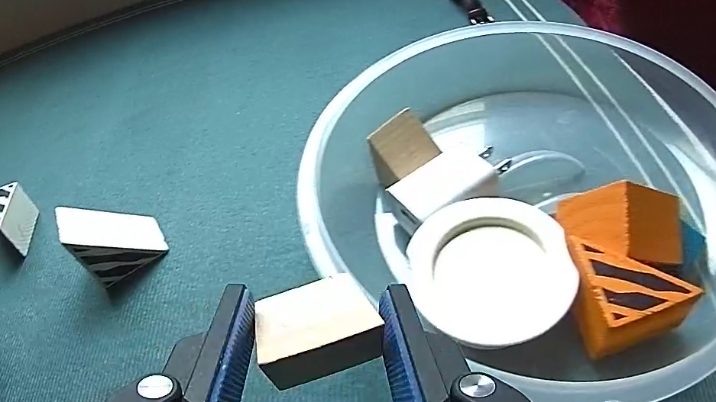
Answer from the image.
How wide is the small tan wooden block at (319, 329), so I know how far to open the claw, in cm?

roughly 3.0 cm

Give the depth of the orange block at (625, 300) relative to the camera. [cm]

roughly 13.5 cm

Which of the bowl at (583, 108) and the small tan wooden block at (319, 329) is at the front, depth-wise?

the small tan wooden block

